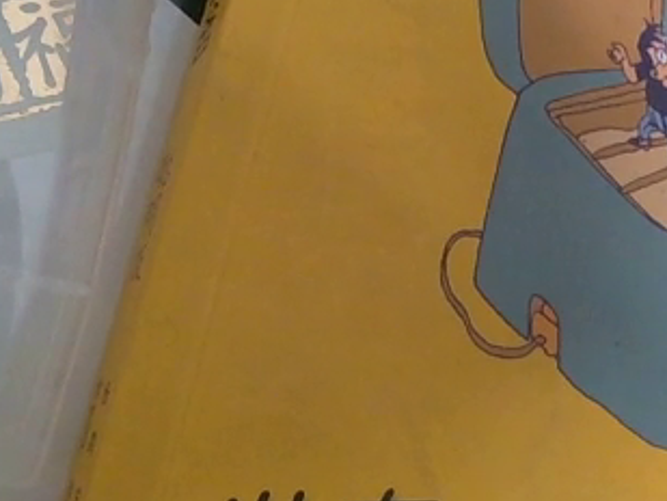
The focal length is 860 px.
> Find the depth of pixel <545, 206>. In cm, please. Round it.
approx. 11 cm
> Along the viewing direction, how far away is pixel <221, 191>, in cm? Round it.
approx. 9 cm
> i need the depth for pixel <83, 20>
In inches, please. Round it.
approx. 4 in
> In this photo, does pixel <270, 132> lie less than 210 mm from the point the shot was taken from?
yes
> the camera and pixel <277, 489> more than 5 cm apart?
yes
